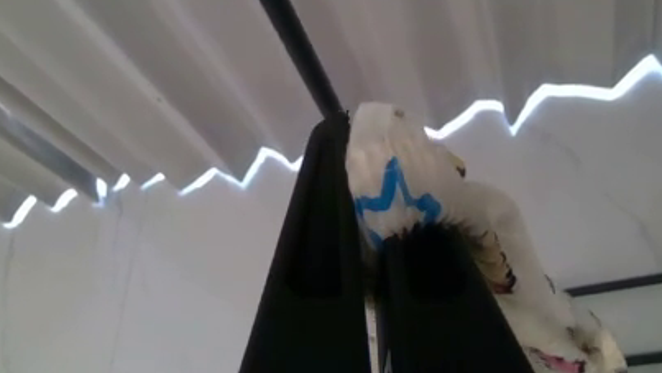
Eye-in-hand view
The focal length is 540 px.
Operator: Do you think the spot at pixel (x=46, y=178) or the spot at pixel (x=365, y=61) is closer to the camera?
Robot: the spot at pixel (x=365, y=61)
Operator: Guess how far the spot at pixel (x=81, y=189) is from the lens.
Robot: 1.69 m
Operator: Which is the more faraway one, the spot at pixel (x=5, y=86) or the spot at pixel (x=127, y=173)?
Robot: the spot at pixel (x=127, y=173)
Operator: What's the z-distance of the spot at pixel (x=457, y=84) from the camera?
Robot: 1.33 m
Operator: depth from camera for the spot at pixel (x=207, y=252)
Robot: 1.49 m
Operator: So how far is the spot at pixel (x=46, y=178) from the spot at pixel (x=457, y=84)?
Robot: 1.29 m
